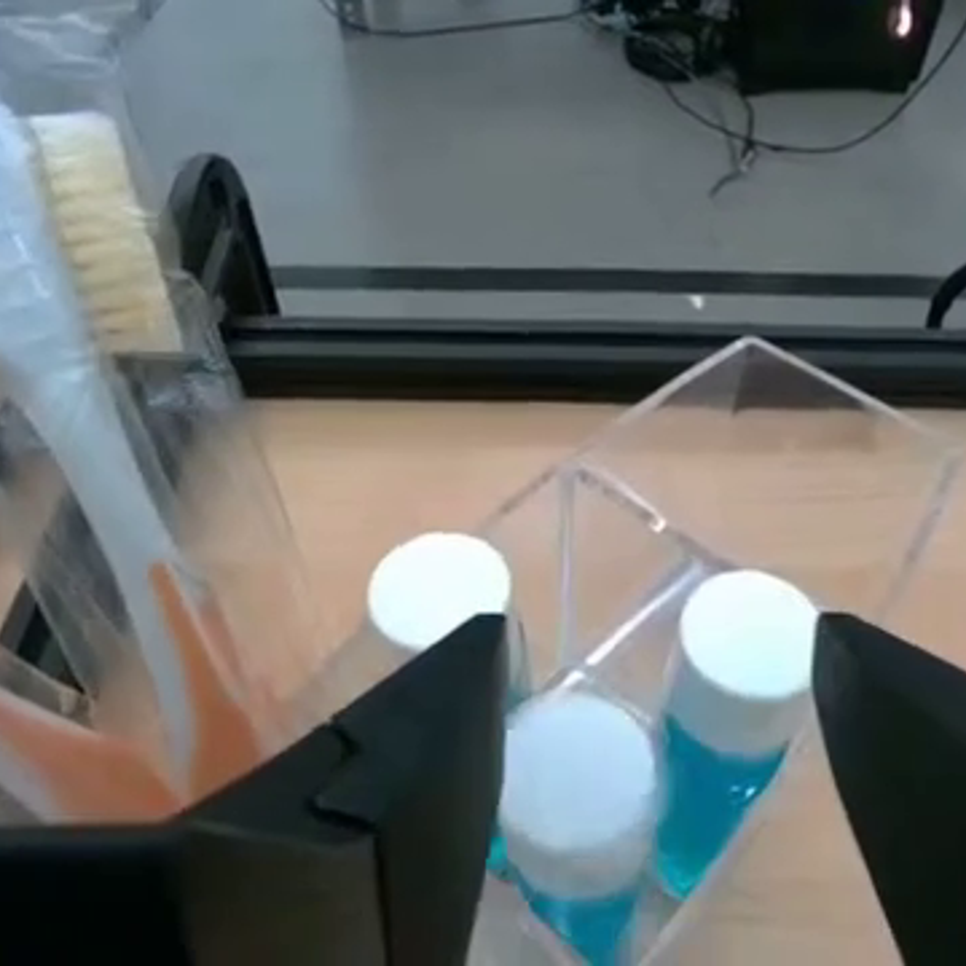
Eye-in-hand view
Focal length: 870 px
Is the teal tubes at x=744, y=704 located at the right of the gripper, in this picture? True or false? True.
